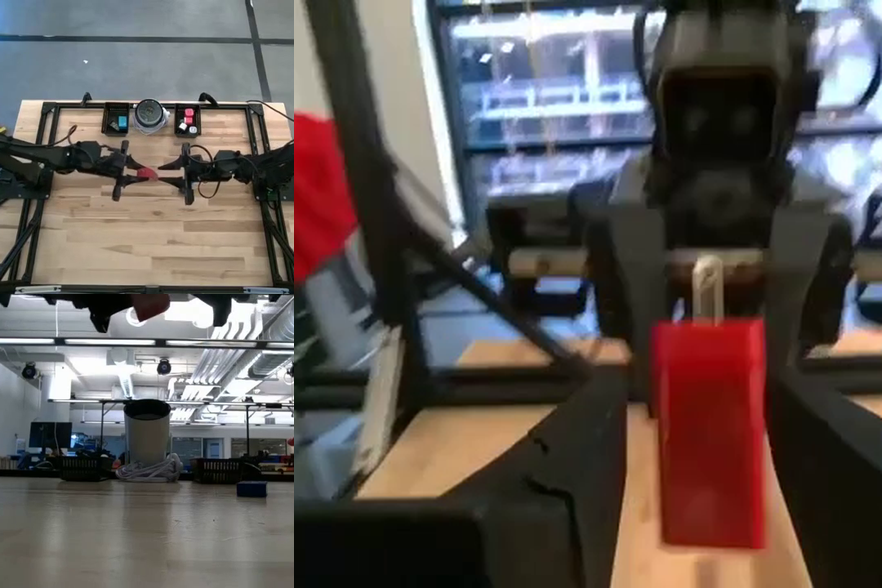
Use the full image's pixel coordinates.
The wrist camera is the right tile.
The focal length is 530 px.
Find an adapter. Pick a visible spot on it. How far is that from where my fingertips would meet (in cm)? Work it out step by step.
Where the fingertips would meet: at (706, 382), depth ≈ 10.9 cm
Adapter: at (709, 428), depth ≈ 12.5 cm
Ahead = object depth - fingertip depth = 12.5 - 10.9 = 1.6 cm
Right of the fingertips ≈ 0.2 cm
Down from the fingertips ≈ 1.4 cm
Total distance = √(ahead² + right² + down²) = √(1.6² + 0.2² + 1.4²) = 2.1 cm
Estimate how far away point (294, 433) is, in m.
1.643
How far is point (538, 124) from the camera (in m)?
3.309
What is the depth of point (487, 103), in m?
3.279
